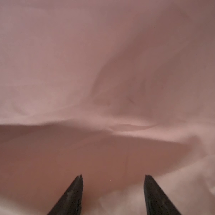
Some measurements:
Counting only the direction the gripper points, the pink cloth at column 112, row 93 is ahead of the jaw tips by 57 mm.
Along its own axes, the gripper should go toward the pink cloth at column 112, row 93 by 0 mm to the right and 49 mm up.
